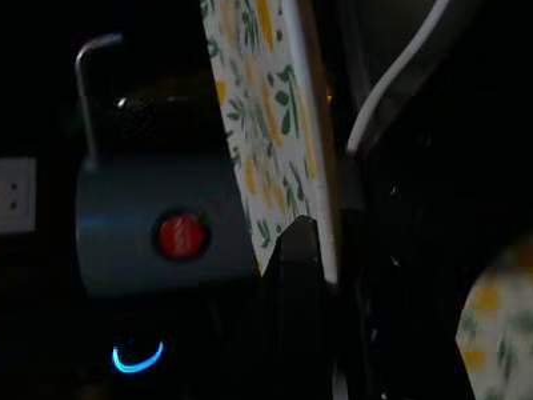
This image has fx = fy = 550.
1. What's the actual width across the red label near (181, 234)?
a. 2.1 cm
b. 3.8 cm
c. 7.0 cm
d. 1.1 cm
b.
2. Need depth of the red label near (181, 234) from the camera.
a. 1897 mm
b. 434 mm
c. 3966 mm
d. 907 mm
b.
